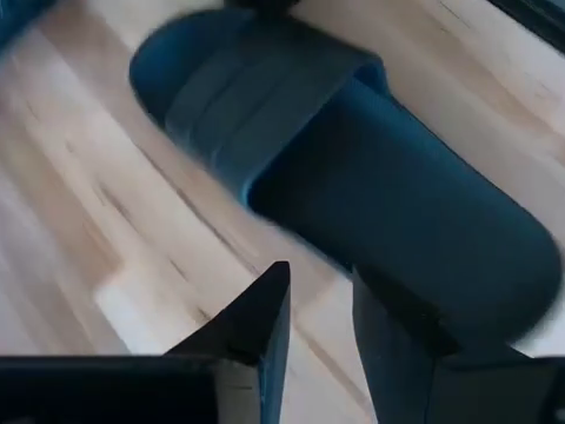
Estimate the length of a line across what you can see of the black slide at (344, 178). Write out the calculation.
Physical span: about 9.7 cm
Edge pixels: (296, 233), (405, 110)
Apparent span = sqrt((405 - 296)^2 + (233 - 110)^2) = 164 px
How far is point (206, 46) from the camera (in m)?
0.213
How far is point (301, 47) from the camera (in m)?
0.189
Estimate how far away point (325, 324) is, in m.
0.221
